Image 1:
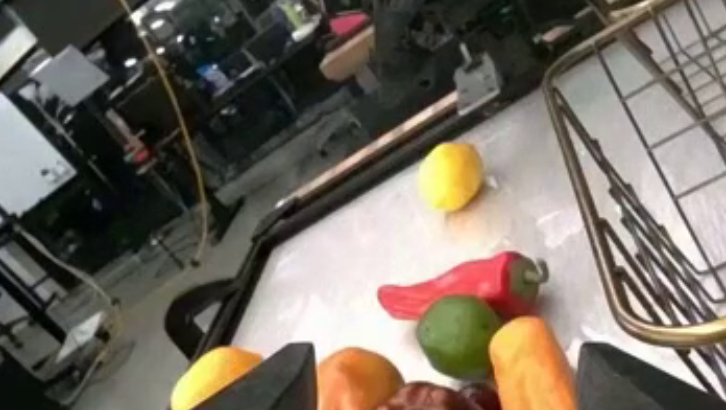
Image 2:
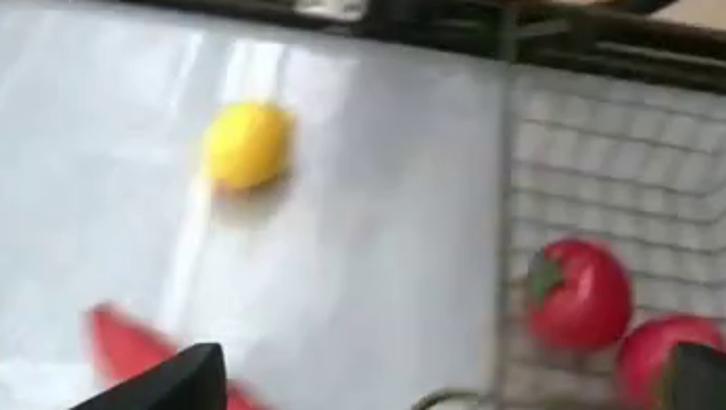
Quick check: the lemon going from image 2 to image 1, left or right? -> right
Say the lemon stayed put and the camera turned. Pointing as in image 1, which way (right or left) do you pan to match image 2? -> right
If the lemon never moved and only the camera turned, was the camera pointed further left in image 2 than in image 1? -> no
